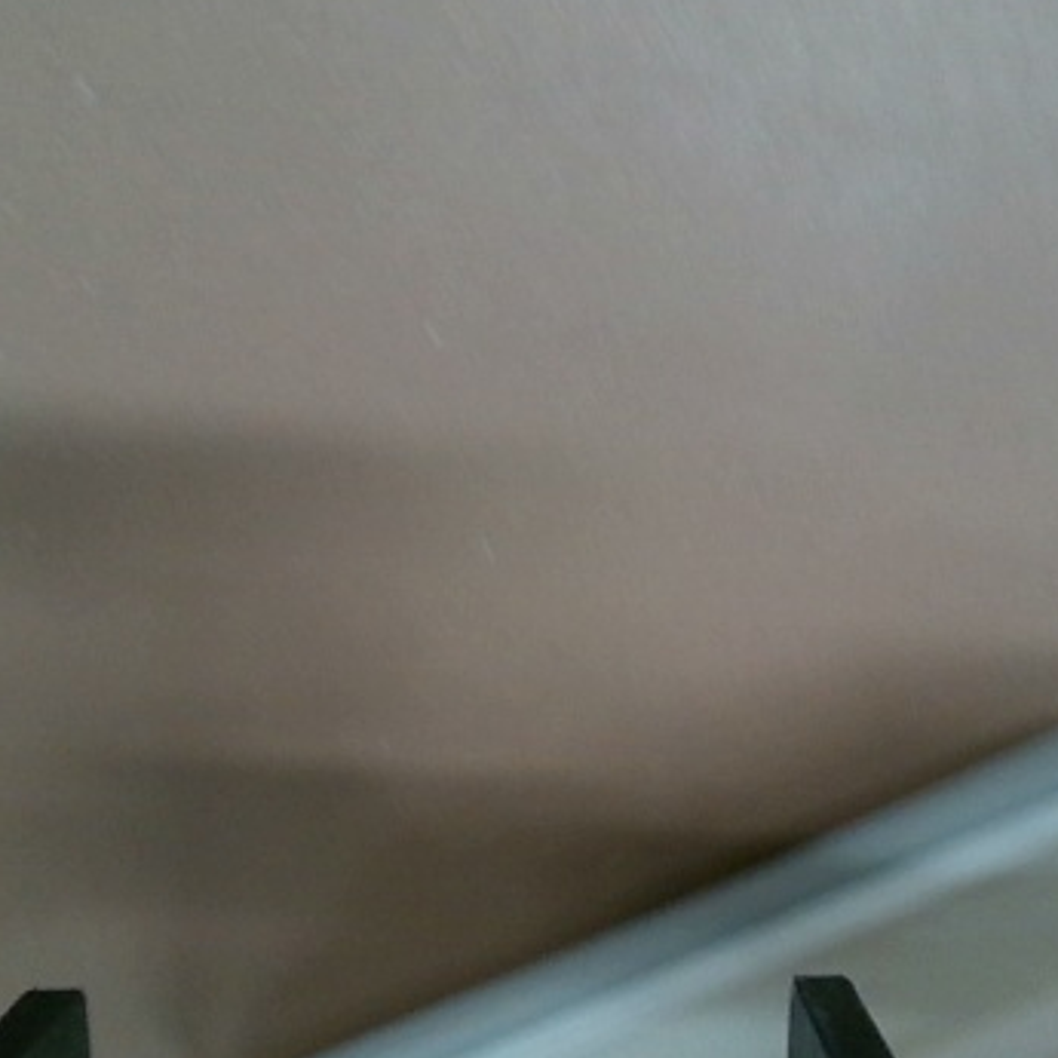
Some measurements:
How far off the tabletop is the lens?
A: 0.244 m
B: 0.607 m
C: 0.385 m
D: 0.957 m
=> A
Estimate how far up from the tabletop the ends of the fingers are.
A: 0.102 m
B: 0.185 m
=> A
